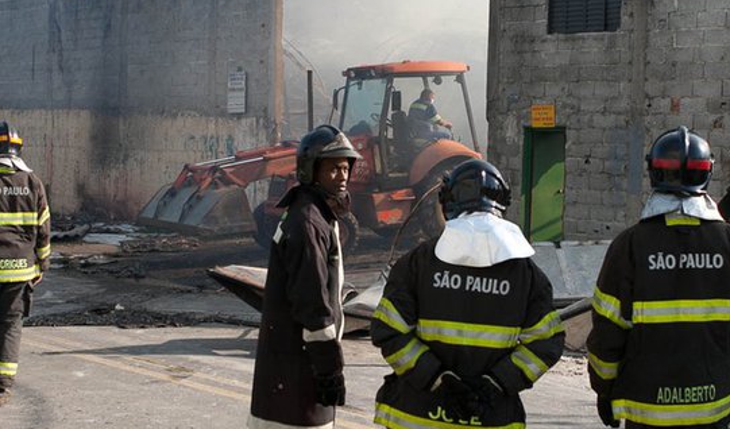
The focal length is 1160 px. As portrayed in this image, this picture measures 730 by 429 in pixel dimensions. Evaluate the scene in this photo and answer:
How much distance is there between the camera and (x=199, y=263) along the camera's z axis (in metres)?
18.1

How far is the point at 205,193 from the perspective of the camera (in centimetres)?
1873

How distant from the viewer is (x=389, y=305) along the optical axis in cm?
426

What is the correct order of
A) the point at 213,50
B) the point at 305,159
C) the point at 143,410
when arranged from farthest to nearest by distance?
1. the point at 213,50
2. the point at 143,410
3. the point at 305,159

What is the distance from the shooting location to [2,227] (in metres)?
7.60

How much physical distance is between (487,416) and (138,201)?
21.9 meters

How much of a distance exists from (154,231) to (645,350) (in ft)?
64.6

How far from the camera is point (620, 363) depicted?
14.4 feet

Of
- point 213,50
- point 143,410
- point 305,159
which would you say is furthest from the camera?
point 213,50

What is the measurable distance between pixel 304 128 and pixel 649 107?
15195 millimetres

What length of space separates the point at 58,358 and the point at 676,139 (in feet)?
21.5

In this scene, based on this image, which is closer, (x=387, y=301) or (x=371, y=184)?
(x=387, y=301)

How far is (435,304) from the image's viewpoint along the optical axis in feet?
13.8

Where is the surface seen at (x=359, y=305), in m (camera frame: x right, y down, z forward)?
(-0.05, 0.87, 11.07)

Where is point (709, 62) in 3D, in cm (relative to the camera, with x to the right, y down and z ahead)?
(442, -195, 1476)

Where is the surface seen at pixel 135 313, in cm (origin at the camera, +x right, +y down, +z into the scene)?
(-249, 108, 1272)

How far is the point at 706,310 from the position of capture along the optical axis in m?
4.28

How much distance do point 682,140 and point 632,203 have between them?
11.5 meters

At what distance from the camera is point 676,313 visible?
426cm

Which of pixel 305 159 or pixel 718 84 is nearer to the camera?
pixel 305 159

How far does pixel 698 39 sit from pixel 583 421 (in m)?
8.49

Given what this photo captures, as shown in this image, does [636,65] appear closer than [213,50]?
Yes

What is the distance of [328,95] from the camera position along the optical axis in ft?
108
